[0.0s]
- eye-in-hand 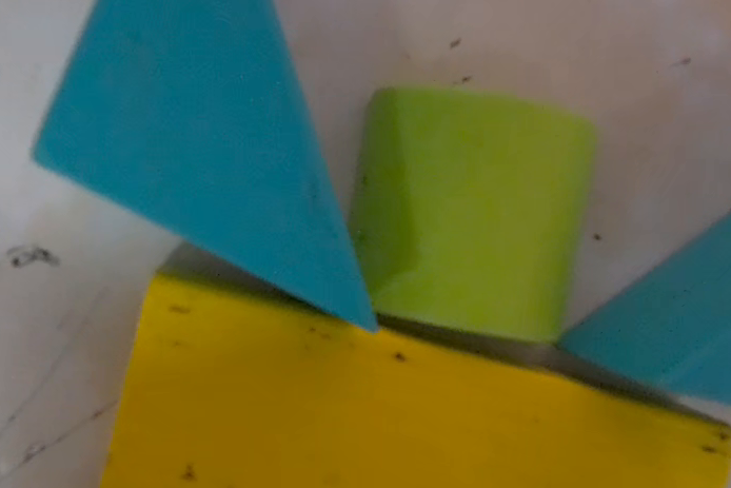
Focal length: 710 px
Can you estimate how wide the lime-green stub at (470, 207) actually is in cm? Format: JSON {"answer_cm": 3.2}
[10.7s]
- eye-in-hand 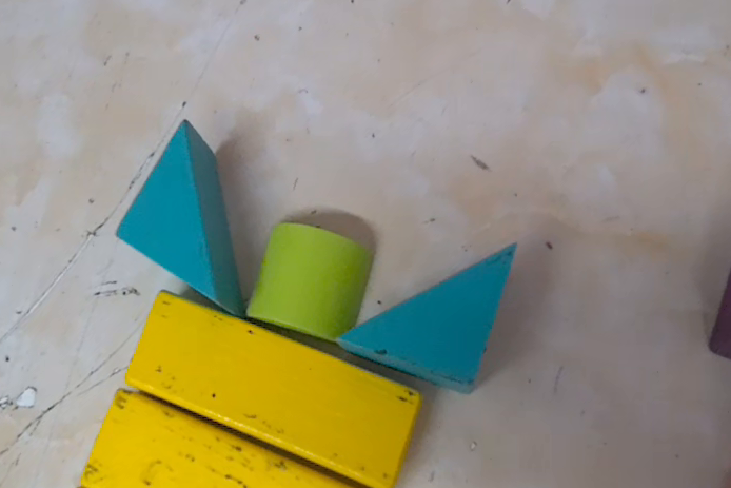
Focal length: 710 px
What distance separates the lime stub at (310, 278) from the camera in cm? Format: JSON {"answer_cm": 22.1}
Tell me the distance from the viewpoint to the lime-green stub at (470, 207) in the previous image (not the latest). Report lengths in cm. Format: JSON {"answer_cm": 9.5}
